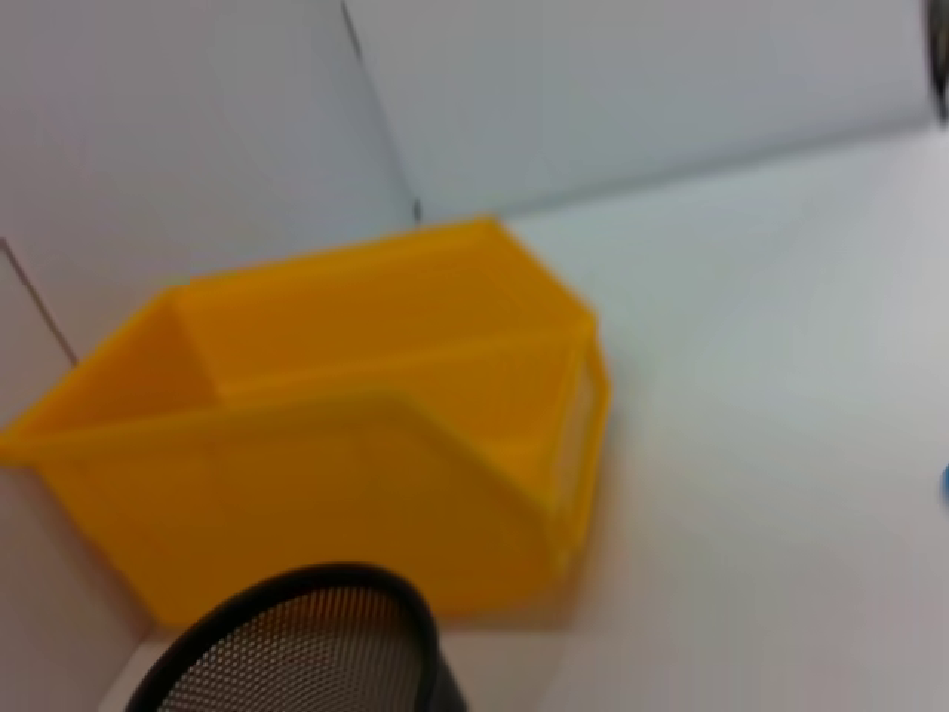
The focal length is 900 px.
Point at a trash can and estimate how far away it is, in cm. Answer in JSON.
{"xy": [343, 447], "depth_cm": 31.9}
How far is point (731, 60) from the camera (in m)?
0.661
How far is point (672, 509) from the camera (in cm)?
39.9
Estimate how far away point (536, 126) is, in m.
0.717
